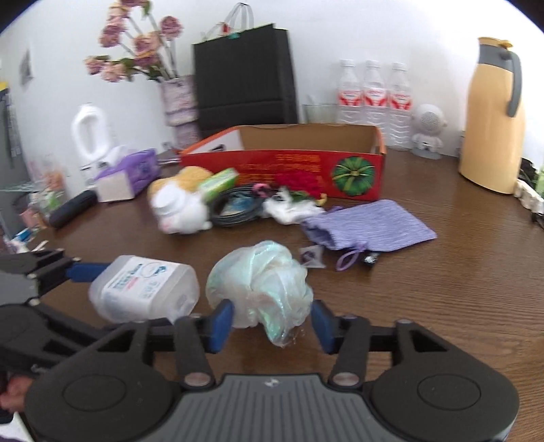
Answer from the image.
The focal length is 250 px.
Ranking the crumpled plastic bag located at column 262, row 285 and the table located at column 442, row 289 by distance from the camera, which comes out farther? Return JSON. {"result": "table"}
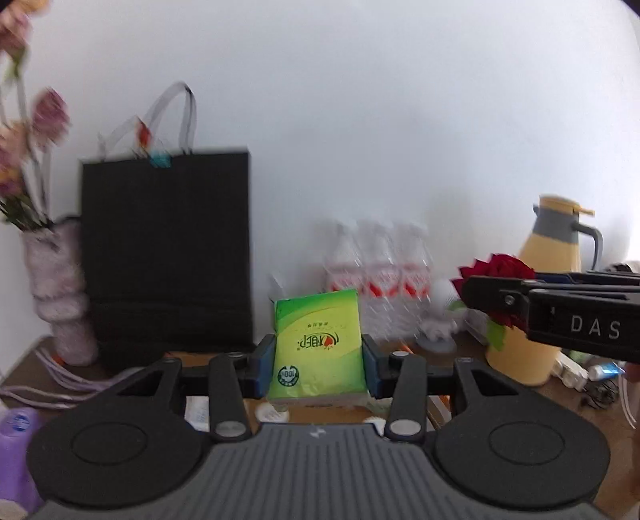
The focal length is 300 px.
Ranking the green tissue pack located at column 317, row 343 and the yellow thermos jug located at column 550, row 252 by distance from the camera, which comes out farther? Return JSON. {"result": "yellow thermos jug"}
